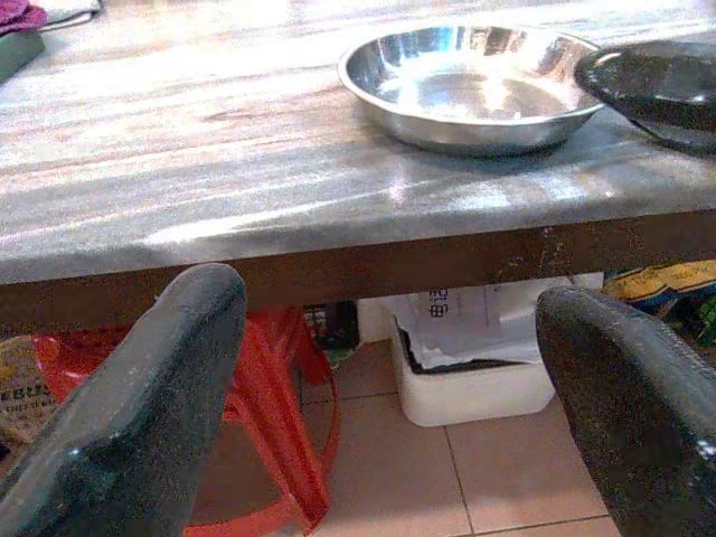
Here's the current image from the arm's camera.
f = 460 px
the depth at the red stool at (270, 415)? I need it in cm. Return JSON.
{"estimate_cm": 54.6}
